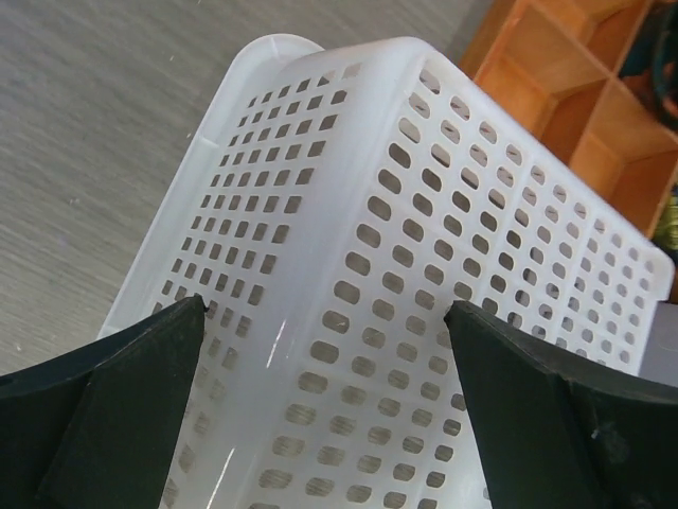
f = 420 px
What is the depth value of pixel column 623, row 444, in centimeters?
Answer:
6.1cm.
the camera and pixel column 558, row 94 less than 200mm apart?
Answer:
No.
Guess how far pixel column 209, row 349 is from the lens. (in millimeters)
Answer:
139mm.
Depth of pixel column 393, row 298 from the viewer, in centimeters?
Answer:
13.4cm.
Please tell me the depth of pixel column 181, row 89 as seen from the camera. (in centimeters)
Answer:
24.2cm.
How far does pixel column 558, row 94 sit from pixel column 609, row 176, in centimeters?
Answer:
8.5cm.
